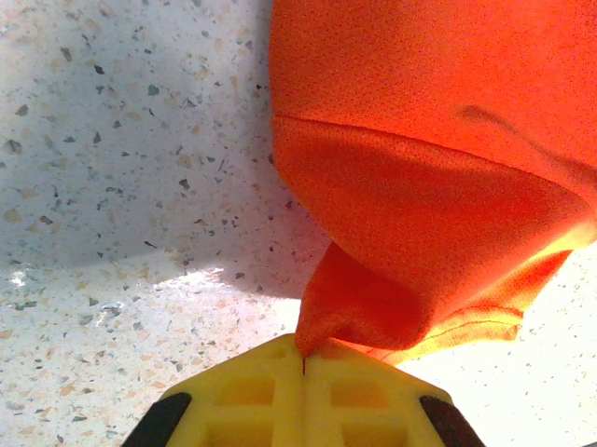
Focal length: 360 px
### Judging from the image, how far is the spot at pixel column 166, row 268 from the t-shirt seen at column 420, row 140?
Approx. 89 mm.

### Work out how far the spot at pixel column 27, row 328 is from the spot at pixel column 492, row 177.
Approx. 152 mm.

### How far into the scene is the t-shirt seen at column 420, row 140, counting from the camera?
Approx. 114 mm.

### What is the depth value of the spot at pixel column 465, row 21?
Approx. 114 mm.

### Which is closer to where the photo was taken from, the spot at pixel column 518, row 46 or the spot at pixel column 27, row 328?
The spot at pixel column 27, row 328.

